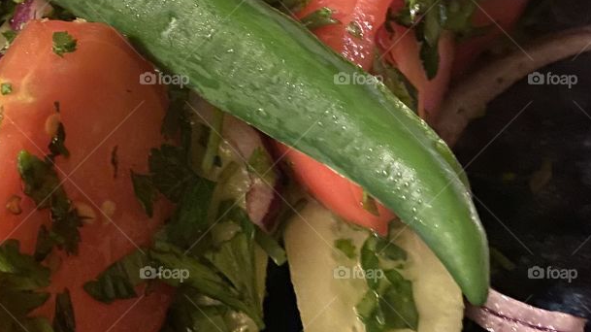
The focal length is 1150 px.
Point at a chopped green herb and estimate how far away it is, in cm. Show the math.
Location: (50, 203)
Edge pixels: (29, 151), (69, 253)
Apparent size = √((69 − 29)² + (253 − 151)²) = 110 px
Real size ≈ 1.6 cm
Depth = focal length × real size ÷ apparent size = 1150 × 1.6 ÷ 110 = 16.7 cm
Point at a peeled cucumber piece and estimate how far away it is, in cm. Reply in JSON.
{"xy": [342, 327], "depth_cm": 17.2}
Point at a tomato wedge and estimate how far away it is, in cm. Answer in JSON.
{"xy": [111, 229], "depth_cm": 17.0}
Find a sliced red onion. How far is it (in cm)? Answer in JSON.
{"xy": [530, 323], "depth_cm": 17.0}
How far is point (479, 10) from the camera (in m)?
0.206
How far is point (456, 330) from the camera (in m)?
0.172
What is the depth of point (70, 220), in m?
0.166
